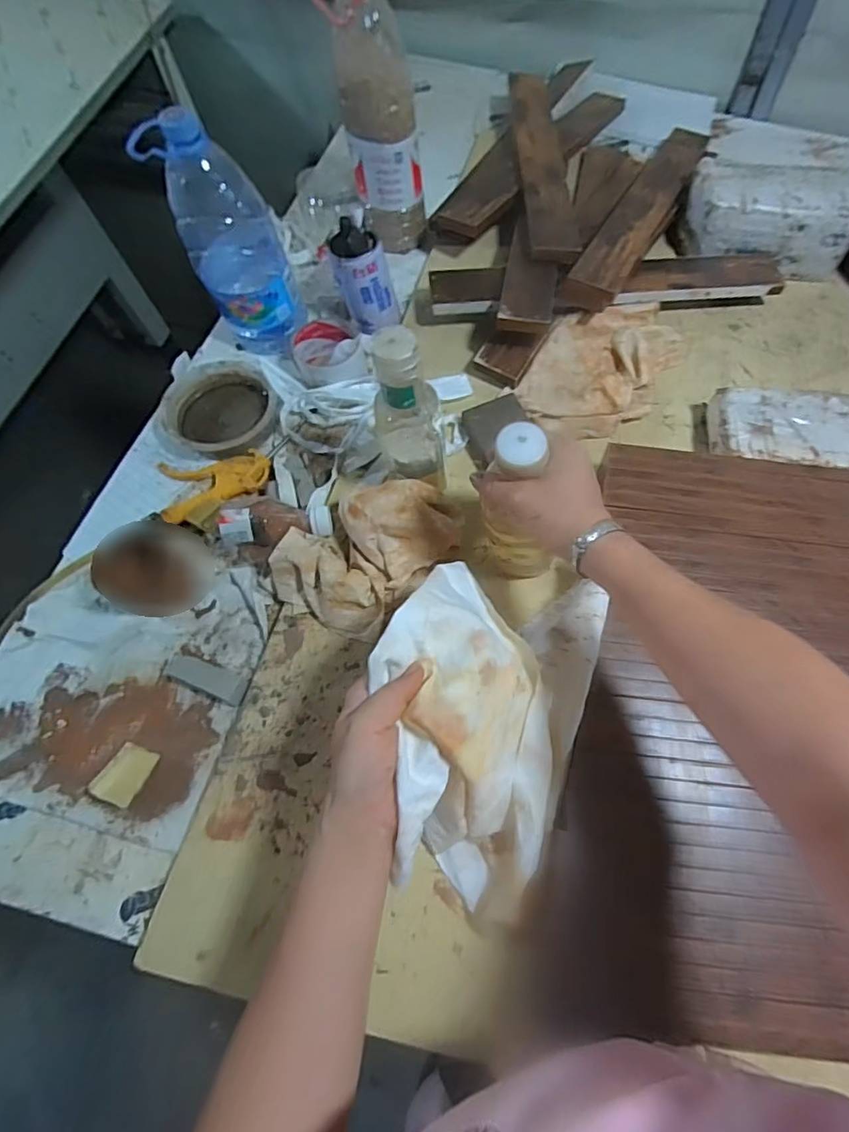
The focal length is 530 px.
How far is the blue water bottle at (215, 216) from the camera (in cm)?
60.5
